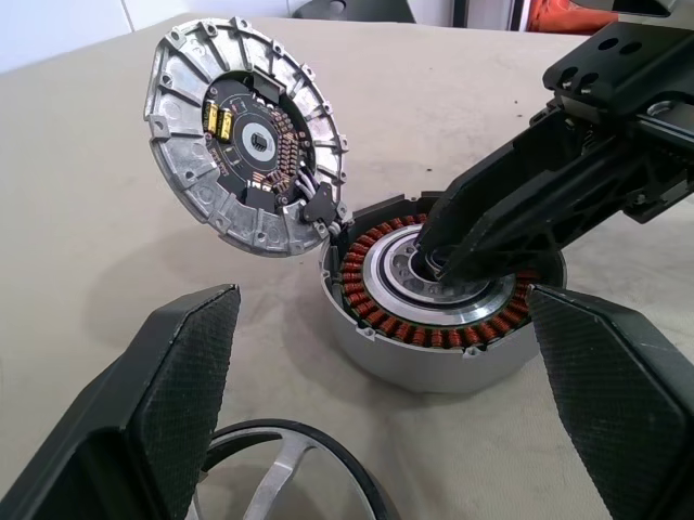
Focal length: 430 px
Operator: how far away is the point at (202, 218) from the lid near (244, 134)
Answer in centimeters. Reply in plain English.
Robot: As the crow flies, the lid near (244, 134) to the point at (202, 218) is 4.4 centimetres.
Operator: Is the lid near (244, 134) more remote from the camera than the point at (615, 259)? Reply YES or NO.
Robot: NO
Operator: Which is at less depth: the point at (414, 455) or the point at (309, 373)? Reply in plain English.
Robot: Of the point at (414, 455) and the point at (309, 373), the shallower in depth is the point at (414, 455).
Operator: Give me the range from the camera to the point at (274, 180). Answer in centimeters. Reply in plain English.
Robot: The depth of the point at (274, 180) is 16.9 centimetres.
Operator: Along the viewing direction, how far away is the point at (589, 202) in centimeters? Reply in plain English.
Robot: From the lens, the point at (589, 202) is about 13.5 centimetres away.
